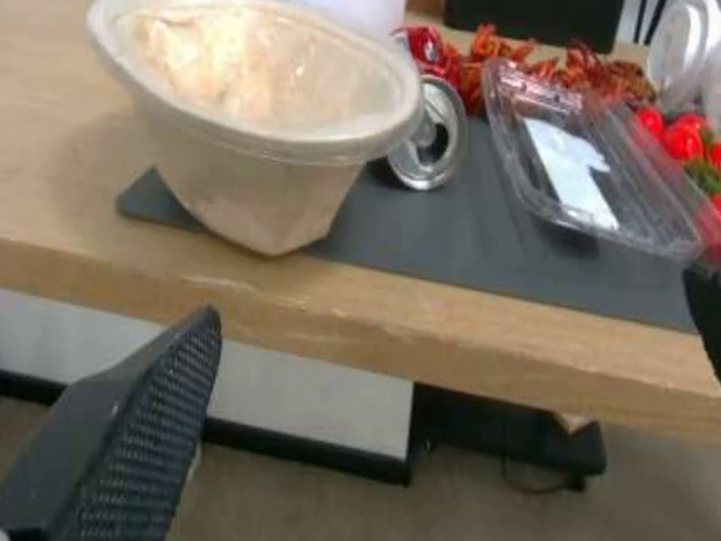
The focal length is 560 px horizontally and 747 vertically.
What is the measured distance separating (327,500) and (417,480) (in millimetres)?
182

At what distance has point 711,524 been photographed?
43.05 inches

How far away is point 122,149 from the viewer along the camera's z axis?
0.340 metres

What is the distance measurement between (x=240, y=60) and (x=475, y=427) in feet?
3.026

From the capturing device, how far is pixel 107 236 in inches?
10.56

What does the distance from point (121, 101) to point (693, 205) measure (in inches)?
14.33

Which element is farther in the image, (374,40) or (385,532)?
(385,532)

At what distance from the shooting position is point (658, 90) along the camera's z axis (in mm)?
474

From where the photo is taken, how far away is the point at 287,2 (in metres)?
0.344

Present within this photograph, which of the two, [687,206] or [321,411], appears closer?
[687,206]

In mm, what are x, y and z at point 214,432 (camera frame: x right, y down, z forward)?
(-287, 244, 1149)

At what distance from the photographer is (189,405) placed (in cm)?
11.0

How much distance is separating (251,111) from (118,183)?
0.079 metres

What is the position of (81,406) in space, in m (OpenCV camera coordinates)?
(-0.043, 0.016, 0.091)

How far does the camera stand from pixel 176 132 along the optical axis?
23.1 centimetres

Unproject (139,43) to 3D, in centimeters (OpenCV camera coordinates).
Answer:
(-11.8, -9.2, 30.9)

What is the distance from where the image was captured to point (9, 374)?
119.5 centimetres

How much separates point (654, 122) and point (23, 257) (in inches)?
15.42

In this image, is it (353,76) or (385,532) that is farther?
(385,532)

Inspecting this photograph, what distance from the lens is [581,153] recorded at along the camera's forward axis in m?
0.355

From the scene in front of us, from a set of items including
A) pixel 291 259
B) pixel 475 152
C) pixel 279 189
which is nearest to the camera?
pixel 279 189

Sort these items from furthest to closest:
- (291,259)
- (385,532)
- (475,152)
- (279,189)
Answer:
(385,532) → (475,152) → (291,259) → (279,189)

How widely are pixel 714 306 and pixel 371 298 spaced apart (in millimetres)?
159
